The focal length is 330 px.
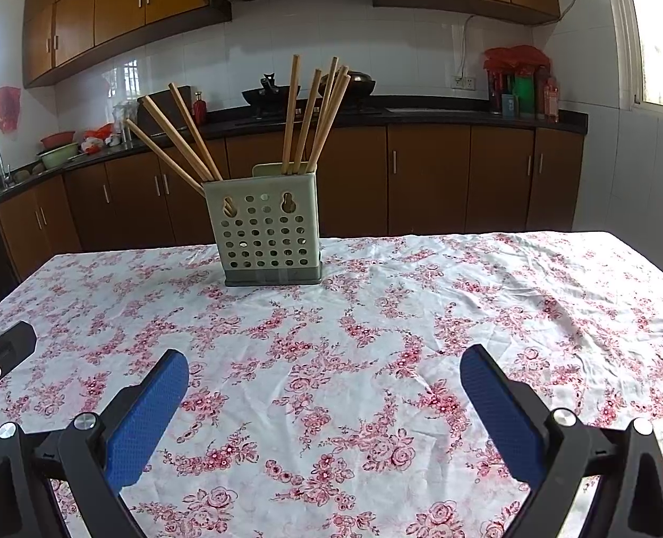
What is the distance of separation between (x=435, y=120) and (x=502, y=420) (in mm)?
1544

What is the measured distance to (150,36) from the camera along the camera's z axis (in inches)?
58.12

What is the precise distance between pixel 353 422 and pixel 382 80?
79.54 inches

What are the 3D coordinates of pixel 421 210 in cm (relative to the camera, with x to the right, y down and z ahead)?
(45.0, -29.0, 158.9)

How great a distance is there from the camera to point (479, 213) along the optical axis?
158.3 centimetres

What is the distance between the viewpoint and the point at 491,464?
0.612 ft

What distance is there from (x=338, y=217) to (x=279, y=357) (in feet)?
4.45

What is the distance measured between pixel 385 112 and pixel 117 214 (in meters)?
1.58

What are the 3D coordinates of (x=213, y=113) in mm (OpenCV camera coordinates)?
(-763, -1000, 1853)

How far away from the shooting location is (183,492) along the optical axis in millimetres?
176

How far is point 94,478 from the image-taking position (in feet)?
0.15

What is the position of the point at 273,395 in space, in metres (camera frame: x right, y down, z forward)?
(-0.049, 0.108, 0.263)

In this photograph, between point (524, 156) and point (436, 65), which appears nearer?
point (524, 156)

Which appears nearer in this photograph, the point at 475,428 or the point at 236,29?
the point at 475,428

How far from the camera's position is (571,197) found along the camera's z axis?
1.51 m

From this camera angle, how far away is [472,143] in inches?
55.46

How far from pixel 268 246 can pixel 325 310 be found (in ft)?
0.35

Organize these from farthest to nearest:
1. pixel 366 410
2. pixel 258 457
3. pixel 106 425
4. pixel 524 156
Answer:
1. pixel 524 156
2. pixel 366 410
3. pixel 258 457
4. pixel 106 425

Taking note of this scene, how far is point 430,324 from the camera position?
33.4 centimetres

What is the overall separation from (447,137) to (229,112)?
1.34 meters

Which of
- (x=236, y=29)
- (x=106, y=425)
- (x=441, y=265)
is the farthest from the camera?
(x=236, y=29)

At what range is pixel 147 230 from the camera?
5.376 ft

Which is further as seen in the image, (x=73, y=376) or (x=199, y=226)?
(x=199, y=226)
